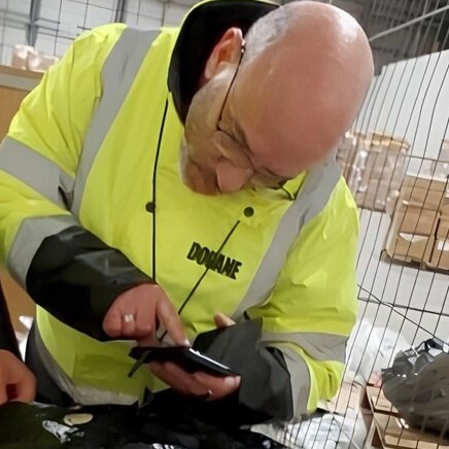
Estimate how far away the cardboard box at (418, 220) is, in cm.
342.2
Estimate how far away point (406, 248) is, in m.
4.016
